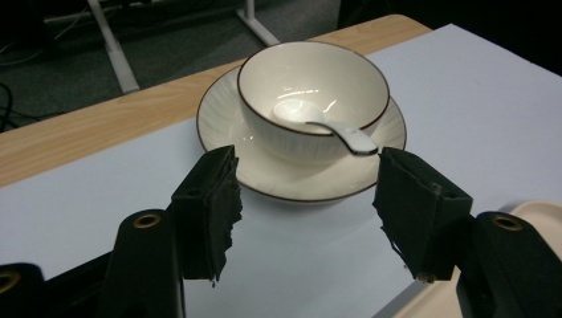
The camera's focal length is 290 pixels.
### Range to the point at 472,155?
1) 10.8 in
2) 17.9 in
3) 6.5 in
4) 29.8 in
1)

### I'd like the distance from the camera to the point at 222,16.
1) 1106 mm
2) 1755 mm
2)

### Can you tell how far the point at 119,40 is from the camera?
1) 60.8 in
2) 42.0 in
1)

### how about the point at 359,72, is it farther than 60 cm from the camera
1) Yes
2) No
2)

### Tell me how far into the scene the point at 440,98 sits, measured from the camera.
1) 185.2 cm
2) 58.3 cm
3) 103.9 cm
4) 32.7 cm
4)

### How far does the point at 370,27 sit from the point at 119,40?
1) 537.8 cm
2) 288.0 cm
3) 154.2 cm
3)

